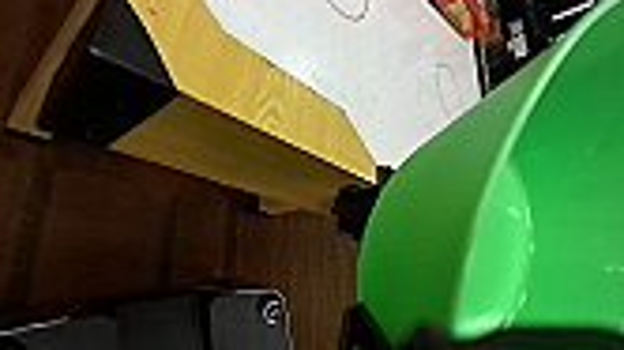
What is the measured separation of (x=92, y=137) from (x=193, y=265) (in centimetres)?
84.2

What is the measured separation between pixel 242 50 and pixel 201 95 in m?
0.056

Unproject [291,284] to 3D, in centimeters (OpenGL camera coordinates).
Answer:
(-7.9, -41.3, -129.2)

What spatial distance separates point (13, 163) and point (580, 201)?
3.286ft

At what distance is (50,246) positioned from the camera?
788 mm

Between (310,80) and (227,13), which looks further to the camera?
(310,80)

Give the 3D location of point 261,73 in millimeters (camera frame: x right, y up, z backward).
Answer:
(-39, 78, -262)

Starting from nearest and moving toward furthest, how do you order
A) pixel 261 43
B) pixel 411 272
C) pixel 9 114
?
pixel 411 272, pixel 261 43, pixel 9 114

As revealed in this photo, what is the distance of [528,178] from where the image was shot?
174 millimetres

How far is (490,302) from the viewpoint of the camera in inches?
6.74

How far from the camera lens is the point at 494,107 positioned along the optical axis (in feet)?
0.346

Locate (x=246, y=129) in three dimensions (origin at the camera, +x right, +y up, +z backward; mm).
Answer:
(-49, 34, -253)

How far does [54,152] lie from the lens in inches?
32.45

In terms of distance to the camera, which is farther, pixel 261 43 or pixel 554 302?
pixel 261 43

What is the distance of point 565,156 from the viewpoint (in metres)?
0.161

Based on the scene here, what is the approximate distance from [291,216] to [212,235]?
1.171 ft

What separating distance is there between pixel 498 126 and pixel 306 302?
4.405 ft

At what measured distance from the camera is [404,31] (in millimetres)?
541

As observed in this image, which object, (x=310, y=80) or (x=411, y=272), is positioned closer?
(x=411, y=272)

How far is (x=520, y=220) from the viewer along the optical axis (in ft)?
0.584

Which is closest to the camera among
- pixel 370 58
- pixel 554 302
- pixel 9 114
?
pixel 554 302

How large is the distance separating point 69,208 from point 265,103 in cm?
80.5

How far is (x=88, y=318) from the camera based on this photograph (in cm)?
65.4
